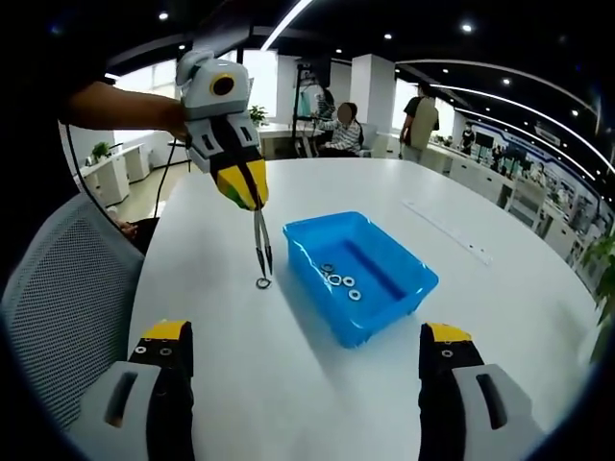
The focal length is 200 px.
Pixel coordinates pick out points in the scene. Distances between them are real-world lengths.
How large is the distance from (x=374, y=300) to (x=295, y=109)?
1.93m

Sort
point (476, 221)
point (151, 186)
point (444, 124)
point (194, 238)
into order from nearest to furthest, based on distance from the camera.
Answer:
1. point (194, 238)
2. point (476, 221)
3. point (151, 186)
4. point (444, 124)

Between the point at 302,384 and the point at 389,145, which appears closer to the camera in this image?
the point at 302,384

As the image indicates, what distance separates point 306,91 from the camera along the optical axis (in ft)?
5.22

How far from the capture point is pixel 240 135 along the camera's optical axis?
195 mm

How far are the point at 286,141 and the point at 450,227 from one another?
99.74 inches

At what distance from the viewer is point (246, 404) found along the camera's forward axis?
121 mm

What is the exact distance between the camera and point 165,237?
306 millimetres

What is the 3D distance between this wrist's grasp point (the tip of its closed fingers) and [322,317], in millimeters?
88

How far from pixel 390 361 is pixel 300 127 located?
229.4 cm

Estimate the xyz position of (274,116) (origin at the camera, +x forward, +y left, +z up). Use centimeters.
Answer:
(374.4, 72.1, 251.6)

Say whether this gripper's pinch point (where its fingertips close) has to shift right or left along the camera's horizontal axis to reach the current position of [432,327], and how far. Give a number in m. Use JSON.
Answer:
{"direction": "right", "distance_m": 0.068}

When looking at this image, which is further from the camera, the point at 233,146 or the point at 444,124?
the point at 444,124

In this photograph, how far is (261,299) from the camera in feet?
0.73

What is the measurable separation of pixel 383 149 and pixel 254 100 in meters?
2.75

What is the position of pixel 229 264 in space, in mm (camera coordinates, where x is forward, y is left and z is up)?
(268, 111, -41)

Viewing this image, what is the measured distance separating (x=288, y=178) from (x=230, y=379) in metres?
0.54

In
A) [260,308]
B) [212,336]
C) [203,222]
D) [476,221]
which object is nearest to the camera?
[212,336]

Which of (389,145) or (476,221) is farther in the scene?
(389,145)

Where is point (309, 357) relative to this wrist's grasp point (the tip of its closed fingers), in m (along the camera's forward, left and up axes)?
(0.042, 0.003, -0.054)

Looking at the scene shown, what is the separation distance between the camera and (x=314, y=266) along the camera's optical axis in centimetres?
20.2

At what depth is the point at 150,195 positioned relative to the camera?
2.26 m

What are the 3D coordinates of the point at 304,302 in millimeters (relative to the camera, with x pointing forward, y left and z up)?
(225, 5, -77)

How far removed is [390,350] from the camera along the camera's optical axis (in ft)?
0.57

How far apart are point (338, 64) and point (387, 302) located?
5049mm

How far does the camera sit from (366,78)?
311.8 centimetres

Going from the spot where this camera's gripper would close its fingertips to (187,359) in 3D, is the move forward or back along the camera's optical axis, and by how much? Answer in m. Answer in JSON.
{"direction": "back", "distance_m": 0.054}
